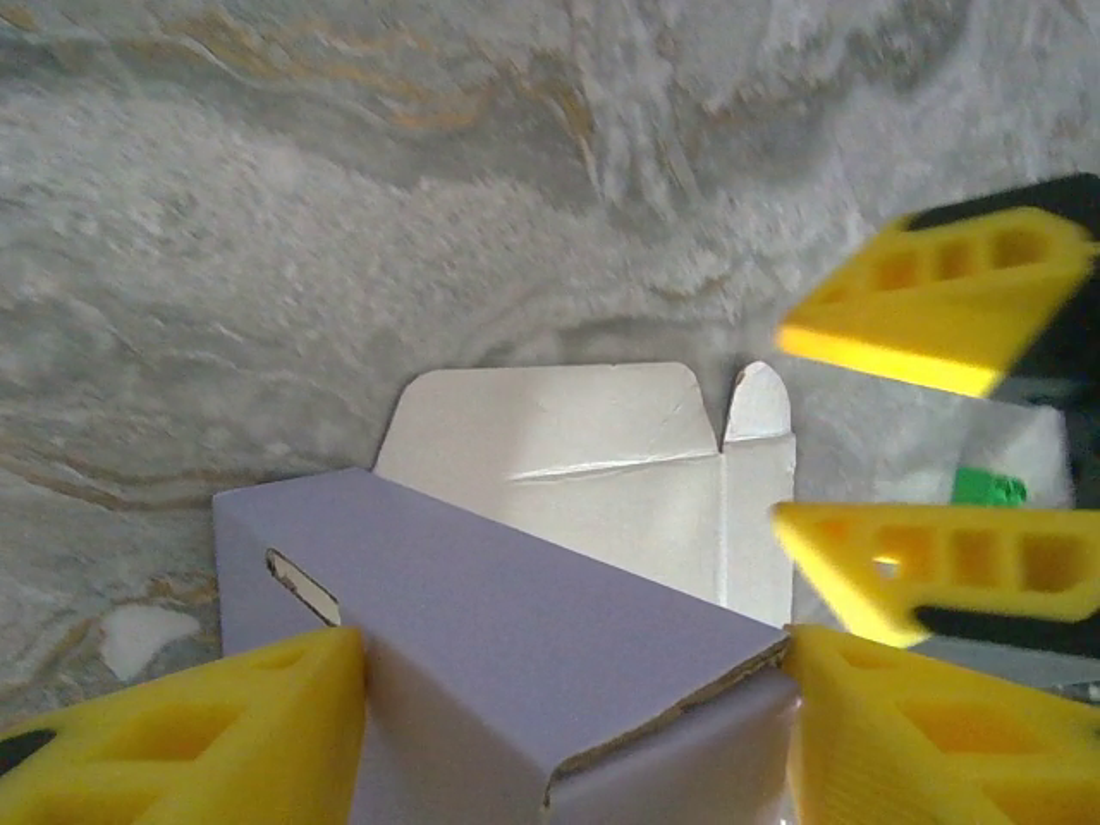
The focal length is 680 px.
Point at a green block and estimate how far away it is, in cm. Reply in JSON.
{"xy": [983, 488], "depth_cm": 34.5}
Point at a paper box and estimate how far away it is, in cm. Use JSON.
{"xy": [547, 686], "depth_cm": 7.7}
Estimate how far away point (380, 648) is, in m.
0.090
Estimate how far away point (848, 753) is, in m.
0.070
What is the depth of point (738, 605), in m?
0.280
